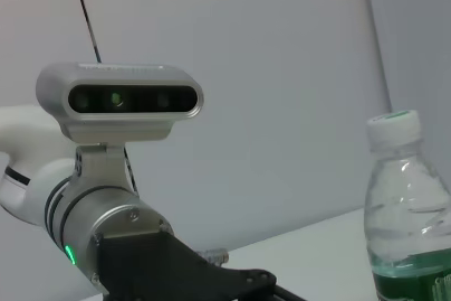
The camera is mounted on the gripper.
- If a robot planned a grasp for the bottle at column 413, row 227 assuming it was the size of the white cap at column 399, row 129, would it underestimate or overestimate the object's width?
A: overestimate
B: underestimate
- B
- Which way should the bottle at column 413, row 227 slide to get closer to the centre of the photo, right or left?
A: left
B: right
- A
- Along a one-metre shelf, which could you line up more of, end to end: the white cap at column 399, row 129 or the bottle at column 413, row 227?
A: the white cap
B: the bottle
- A
- Measuring in pixels up from the bottom edge of the photo, is the white cap at column 399, row 129 at a lesser height than the bottle at column 413, row 227?
A: no
B: yes
- A
- If this photo were mirrored left to right, would the bottle at column 413, row 227 end up on the right half?
A: yes
B: no
- B
